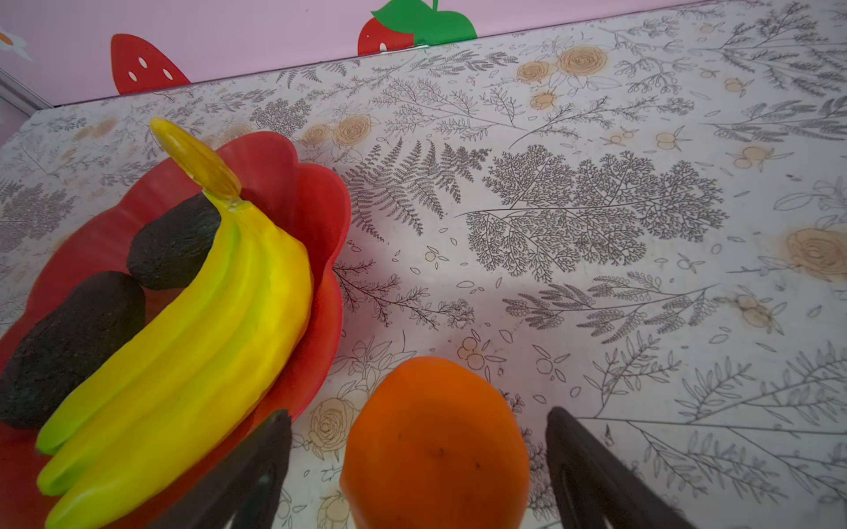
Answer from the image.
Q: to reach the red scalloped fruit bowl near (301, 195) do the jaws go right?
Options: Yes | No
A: No
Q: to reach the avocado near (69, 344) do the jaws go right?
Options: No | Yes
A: No
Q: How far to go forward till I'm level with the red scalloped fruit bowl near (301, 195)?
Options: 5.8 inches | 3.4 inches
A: 5.8 inches
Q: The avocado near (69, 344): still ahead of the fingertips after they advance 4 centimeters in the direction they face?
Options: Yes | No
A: Yes
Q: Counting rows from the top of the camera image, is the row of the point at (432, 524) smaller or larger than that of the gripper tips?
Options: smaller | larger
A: larger
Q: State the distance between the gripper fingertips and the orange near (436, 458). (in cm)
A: 1.3 centimeters
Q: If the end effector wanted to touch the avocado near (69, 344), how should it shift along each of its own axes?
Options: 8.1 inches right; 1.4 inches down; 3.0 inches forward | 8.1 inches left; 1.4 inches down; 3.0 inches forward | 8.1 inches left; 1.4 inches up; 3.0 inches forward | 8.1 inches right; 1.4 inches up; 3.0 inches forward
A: 8.1 inches left; 1.4 inches down; 3.0 inches forward
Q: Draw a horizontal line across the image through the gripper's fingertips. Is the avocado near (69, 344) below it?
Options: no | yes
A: no
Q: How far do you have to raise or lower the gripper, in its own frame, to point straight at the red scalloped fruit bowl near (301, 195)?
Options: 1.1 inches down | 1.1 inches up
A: 1.1 inches up
